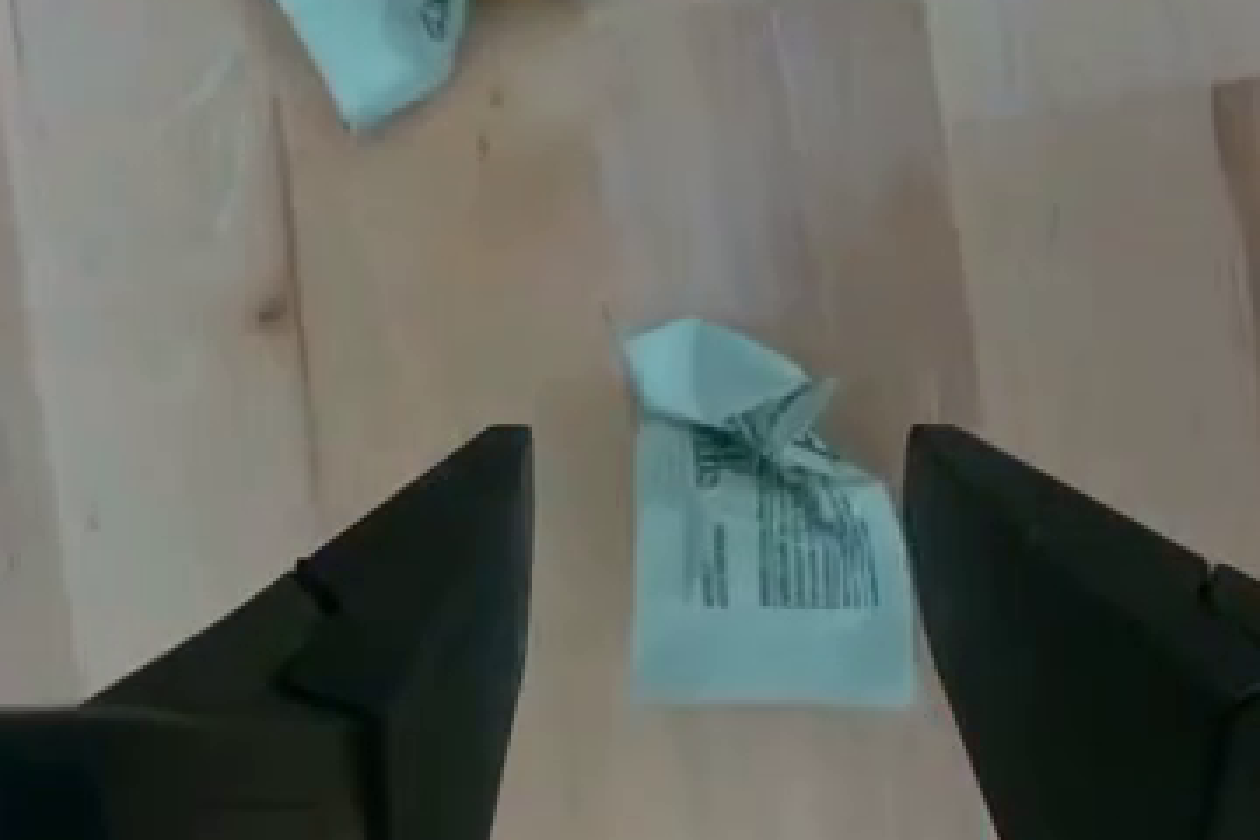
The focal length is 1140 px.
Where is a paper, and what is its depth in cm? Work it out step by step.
Pixel: (771, 558)
Opposite edges: (765, 346), (773, 700)
Size in pixels = sqrt((773 - 765)^2 + (700 - 346)^2) = 354 px
True size ≈ 4.5 cm
Depth = focal length * true size / size in pixels = 1140 * 4.5 / 354 = 14.5 cm
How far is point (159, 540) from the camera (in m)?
0.167
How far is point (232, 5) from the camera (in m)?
0.159
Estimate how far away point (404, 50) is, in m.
0.151
